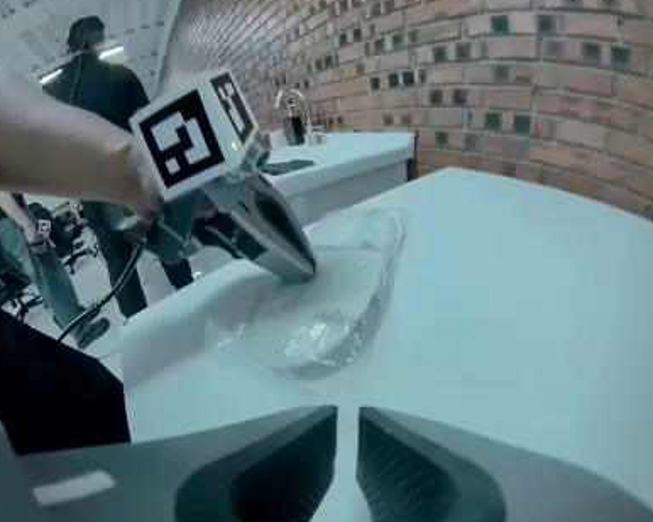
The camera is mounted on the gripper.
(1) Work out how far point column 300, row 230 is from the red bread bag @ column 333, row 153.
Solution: The camera can't see the red bread bag from here.
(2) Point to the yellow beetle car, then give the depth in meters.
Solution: I can't tell, because I don't see any yellow beetle car.
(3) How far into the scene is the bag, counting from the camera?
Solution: 0.212m
